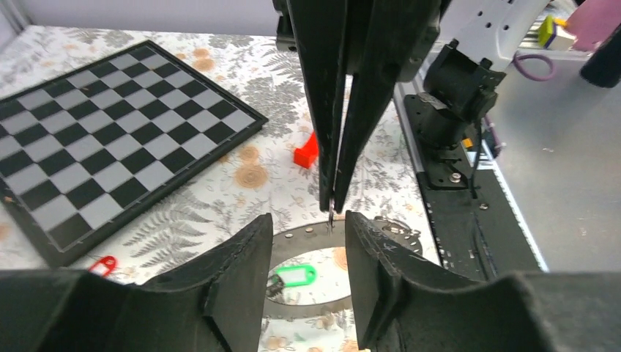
**Question:** If the green tag @ (309, 270) were mistakenly moved to exactly where the red tag @ (104, 265) is, would it shift to the right or left?
**Answer:** left

**Question:** In a mirror-image copy of the picture, is the red tag @ (104, 265) farther left than the green tag @ (309, 270)?
**Answer:** no

